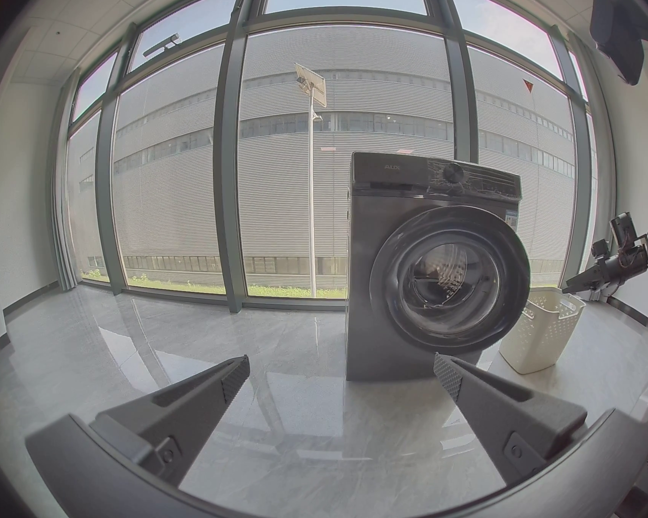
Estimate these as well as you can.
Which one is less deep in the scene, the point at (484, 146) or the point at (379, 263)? The point at (379, 263)
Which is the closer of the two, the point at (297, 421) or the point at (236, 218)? The point at (297, 421)
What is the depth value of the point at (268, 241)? ~125.4 centimeters
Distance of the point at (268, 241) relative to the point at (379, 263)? ~88.9 centimeters
